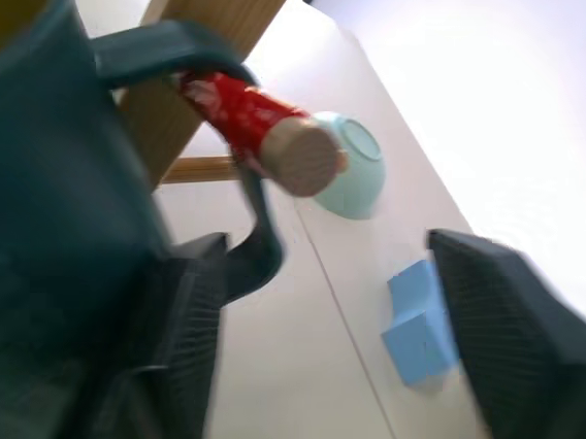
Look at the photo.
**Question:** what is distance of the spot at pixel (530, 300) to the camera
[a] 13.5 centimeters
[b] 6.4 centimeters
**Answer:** b

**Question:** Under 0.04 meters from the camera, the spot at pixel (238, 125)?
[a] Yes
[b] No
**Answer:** b

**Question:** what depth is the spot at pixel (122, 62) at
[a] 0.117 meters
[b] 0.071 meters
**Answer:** b

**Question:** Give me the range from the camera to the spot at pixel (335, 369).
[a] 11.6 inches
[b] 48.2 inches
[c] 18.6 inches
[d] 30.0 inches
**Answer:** a

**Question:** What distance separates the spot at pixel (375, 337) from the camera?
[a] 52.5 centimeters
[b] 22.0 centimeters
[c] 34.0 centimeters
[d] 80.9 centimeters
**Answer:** c

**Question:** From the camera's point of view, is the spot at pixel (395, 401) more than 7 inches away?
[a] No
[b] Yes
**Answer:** b

